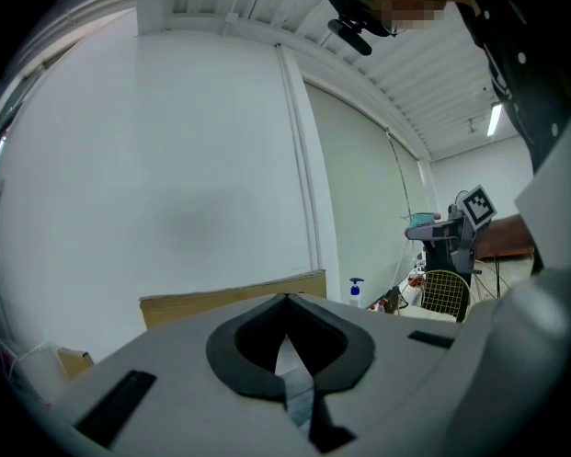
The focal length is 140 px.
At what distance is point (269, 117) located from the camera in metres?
0.516

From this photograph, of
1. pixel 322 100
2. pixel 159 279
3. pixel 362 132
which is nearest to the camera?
pixel 159 279

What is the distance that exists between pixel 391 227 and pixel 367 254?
1.726ft

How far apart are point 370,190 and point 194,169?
4.005 feet

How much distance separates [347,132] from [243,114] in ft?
3.267

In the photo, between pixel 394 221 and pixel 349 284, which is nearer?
pixel 349 284

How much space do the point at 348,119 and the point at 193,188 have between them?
1517mm

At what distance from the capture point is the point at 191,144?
373 mm

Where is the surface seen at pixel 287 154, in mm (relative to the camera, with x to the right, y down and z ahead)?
(8, -312, 535)

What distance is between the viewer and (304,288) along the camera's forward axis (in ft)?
1.585

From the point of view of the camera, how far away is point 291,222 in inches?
20.14

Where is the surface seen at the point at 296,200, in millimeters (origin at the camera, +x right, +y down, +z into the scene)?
(43, -108, 532)

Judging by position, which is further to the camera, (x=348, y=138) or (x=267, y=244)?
(x=348, y=138)

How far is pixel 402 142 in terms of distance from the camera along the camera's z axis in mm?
1768

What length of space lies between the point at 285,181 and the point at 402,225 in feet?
5.174

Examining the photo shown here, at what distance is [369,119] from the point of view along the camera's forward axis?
133.0 centimetres

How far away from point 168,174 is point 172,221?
15.2 centimetres

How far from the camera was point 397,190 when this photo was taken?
1366 mm

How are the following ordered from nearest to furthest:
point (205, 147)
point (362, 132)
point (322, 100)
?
point (205, 147), point (322, 100), point (362, 132)

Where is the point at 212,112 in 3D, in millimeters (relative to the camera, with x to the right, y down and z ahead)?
(-283, -452, 405)

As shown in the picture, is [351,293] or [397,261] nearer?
[351,293]

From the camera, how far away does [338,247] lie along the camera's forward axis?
31.83 inches

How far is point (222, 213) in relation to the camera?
0.409 m
